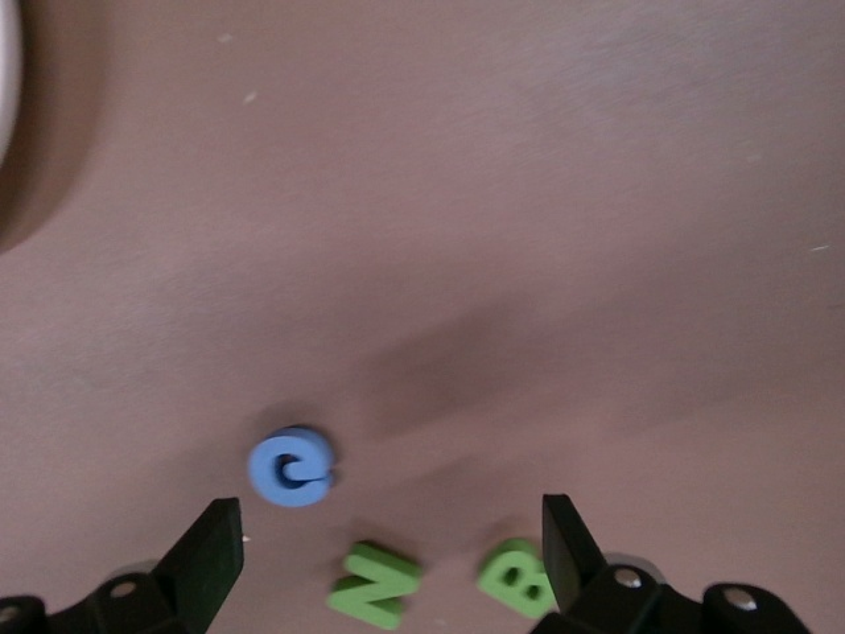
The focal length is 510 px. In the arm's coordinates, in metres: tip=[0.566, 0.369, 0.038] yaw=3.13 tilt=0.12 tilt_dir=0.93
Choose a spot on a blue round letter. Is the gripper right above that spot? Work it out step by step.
Blue round letter: pixel (292, 468)
Going straight down, the gripper lands at: (404, 447)
Gap right in the image ≈ -0.044 m
Gap up in the image ≈ -0.007 m
Image right, in the arm's axes = (cos(yaw), sin(yaw)) = (cos(3.13), sin(3.13)) = (-1.000, 0.012)
Image up, in the arm's axes = (-sin(yaw), cos(yaw)) = (-0.012, -1.000)
Move = gap right × image right + gap up × image up = -0.044 × (-1.000, 0.012) + (-0.007) × (-0.012, -1.000) = (0.044, 0.006) m
Goal = tip + move = (0.566, 0.369) + (0.044, 0.006) = (0.610, 0.375) m
Length of the move = √(0.044² + 0.006²) = 0.044 m
Lined up (within 0.02 m)? 0.044 ≥ 0.02, so no
